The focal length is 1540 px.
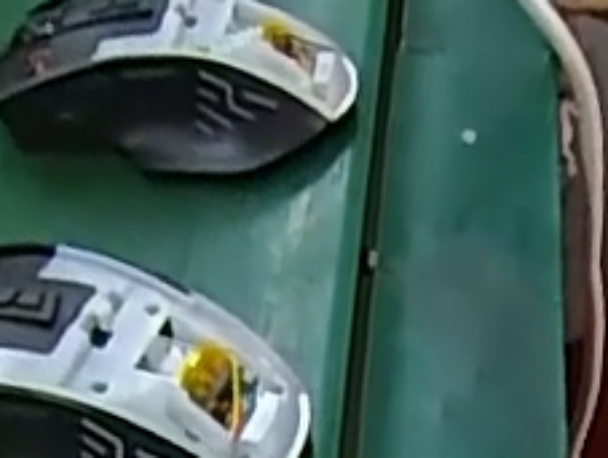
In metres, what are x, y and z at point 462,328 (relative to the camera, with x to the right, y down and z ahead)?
(0.042, 0.026, 0.407)

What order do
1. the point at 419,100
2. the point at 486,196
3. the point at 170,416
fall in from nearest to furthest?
the point at 170,416 < the point at 486,196 < the point at 419,100

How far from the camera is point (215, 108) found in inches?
18.35

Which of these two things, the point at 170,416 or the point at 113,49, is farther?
the point at 113,49

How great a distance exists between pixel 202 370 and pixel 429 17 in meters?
0.176

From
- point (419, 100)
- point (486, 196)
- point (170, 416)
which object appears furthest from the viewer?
point (419, 100)

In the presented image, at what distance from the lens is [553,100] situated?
1.609 feet

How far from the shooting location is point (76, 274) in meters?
0.392

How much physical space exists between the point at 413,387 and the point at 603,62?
0.214m

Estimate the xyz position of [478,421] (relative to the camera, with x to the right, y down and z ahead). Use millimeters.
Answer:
(44, 49, 389)

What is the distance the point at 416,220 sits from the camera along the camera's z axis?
43.9cm

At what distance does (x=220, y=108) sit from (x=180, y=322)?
9.9 cm

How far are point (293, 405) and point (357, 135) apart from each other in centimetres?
12.9

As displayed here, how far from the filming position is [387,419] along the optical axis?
0.390 m

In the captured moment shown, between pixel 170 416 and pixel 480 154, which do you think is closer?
pixel 170 416

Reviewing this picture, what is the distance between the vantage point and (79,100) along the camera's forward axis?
1.539 ft

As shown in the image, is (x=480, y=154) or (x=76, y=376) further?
(x=480, y=154)

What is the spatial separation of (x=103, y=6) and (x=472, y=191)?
132 mm

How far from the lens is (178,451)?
1.202ft

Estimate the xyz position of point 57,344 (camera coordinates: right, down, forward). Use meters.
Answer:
(-0.061, 0.028, 0.376)

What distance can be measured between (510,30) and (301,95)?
0.242ft

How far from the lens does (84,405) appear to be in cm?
36.6

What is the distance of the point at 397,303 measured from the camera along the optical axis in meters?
0.411
